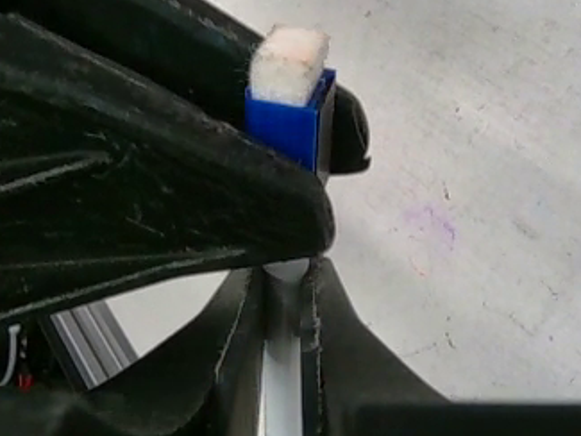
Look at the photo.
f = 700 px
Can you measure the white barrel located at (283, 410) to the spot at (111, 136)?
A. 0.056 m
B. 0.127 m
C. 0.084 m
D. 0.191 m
C
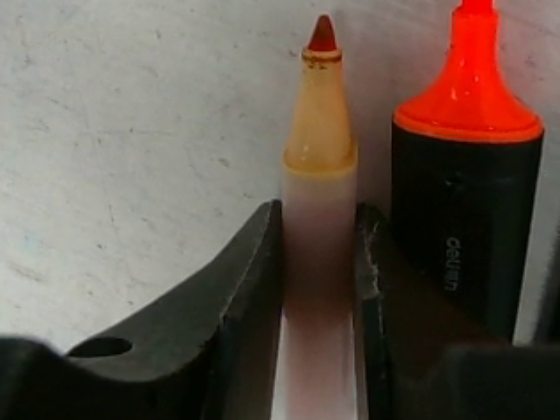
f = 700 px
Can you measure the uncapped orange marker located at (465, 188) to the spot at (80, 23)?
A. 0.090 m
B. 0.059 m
A
